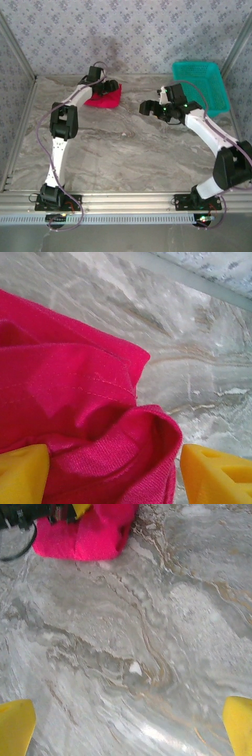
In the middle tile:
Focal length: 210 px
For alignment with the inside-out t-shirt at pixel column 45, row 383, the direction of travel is left.
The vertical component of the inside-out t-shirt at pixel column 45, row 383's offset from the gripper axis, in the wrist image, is 2.6 cm up.
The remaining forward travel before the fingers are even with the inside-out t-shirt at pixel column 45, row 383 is 2.1 cm.
